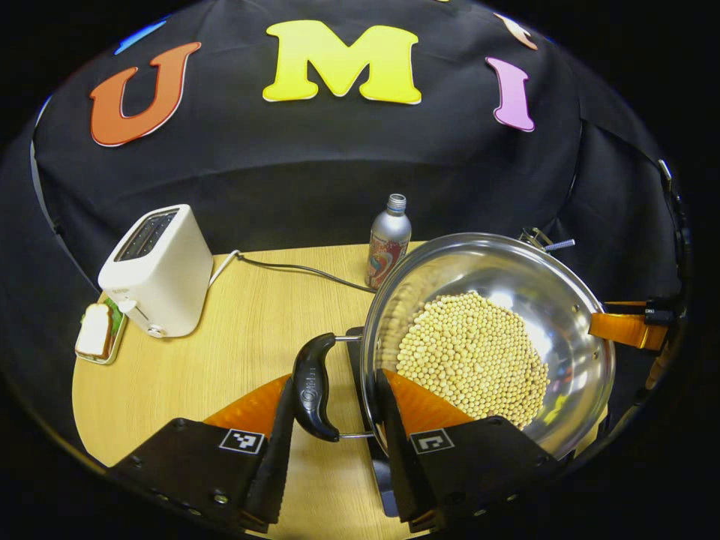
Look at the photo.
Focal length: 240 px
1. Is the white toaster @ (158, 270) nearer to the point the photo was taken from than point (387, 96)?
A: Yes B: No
A
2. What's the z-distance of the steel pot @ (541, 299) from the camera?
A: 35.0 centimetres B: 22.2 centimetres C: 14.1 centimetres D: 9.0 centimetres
B
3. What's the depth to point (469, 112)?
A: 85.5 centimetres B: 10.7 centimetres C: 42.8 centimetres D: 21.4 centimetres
C
